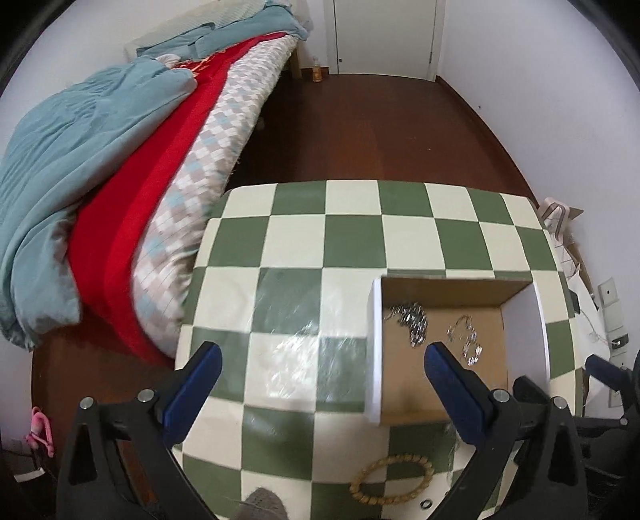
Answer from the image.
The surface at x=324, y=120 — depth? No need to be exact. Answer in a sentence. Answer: The camera sees the surface at x=324, y=120 at a depth of 1.16 m.
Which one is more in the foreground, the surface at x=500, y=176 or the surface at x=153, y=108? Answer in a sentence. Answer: Depth-wise, of the surface at x=500, y=176 and the surface at x=153, y=108, the nearer is the surface at x=153, y=108.
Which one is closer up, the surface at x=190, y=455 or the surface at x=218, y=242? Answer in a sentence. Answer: Comparing the surface at x=190, y=455 with the surface at x=218, y=242, the nearer to the camera is the surface at x=190, y=455.
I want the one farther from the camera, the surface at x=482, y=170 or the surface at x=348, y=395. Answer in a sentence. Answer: Looking at the surface at x=482, y=170 and the surface at x=348, y=395, the one further back is the surface at x=482, y=170.
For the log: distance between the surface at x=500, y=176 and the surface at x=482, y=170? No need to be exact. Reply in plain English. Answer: Straight-line distance, the surface at x=500, y=176 to the surface at x=482, y=170: 0.12 m.
